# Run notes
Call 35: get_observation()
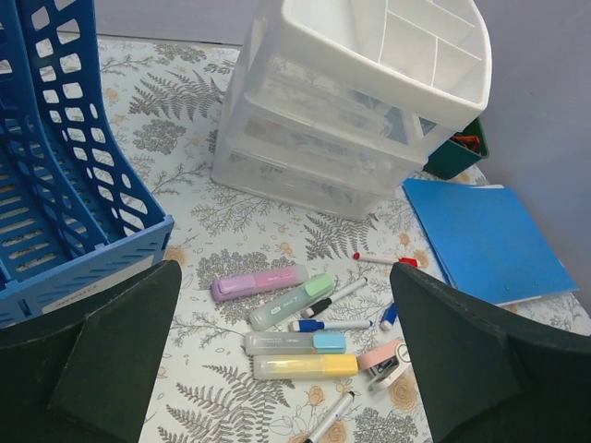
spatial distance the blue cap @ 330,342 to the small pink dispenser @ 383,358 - 7 centimetres
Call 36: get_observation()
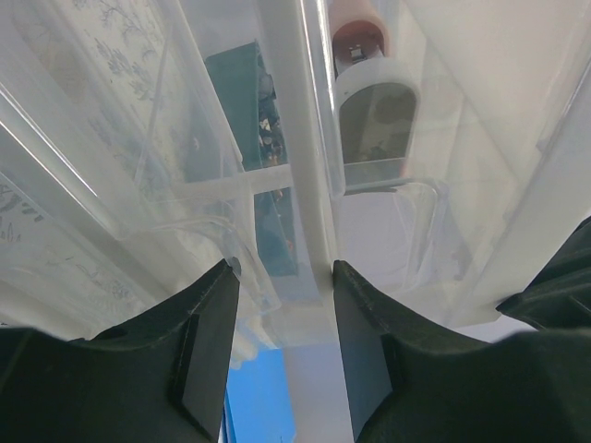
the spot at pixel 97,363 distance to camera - 4 centimetres
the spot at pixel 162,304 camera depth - 10 centimetres
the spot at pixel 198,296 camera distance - 10 centimetres
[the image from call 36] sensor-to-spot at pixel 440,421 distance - 5 centimetres
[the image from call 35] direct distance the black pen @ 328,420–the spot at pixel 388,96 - 33 centimetres
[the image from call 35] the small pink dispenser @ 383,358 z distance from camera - 41 centimetres
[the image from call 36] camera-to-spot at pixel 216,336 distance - 10 centimetres
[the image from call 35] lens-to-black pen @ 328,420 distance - 37 centimetres
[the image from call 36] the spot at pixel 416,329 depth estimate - 8 centimetres
